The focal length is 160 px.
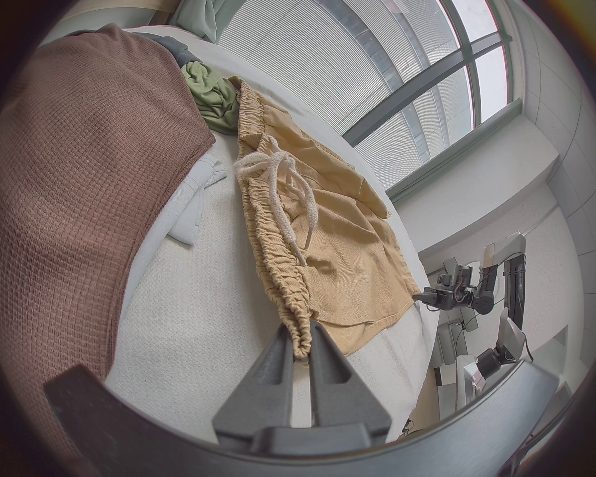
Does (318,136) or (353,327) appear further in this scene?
(318,136)

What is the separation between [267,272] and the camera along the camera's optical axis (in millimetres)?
94

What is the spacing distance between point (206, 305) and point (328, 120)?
1.436m

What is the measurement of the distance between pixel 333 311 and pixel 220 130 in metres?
0.227

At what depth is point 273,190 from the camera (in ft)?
0.368

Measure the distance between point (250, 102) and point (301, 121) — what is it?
328 mm

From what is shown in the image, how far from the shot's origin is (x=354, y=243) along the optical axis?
0.736 ft

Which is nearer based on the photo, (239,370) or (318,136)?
(239,370)

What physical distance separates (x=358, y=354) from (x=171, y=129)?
26.1 centimetres

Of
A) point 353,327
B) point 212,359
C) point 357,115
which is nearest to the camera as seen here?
point 212,359

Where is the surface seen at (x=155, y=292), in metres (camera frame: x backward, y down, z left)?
(-0.062, 0.027, 0.073)

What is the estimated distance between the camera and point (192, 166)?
0.092m

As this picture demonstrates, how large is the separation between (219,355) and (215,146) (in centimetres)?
17.7

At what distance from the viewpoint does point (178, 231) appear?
0.081 m

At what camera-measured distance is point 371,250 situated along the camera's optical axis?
10.17 inches

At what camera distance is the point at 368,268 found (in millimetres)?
221

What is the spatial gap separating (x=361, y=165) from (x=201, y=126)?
0.979 metres

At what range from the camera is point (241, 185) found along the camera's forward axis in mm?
115

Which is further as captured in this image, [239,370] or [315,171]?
[315,171]

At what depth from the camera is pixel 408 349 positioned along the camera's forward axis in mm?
235

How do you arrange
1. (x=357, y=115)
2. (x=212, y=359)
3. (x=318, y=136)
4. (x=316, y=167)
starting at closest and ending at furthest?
1. (x=212, y=359)
2. (x=316, y=167)
3. (x=318, y=136)
4. (x=357, y=115)

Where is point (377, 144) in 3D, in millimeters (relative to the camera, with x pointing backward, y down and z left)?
(-1211, -854, -712)

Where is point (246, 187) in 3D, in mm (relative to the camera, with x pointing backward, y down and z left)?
(-114, -39, 39)
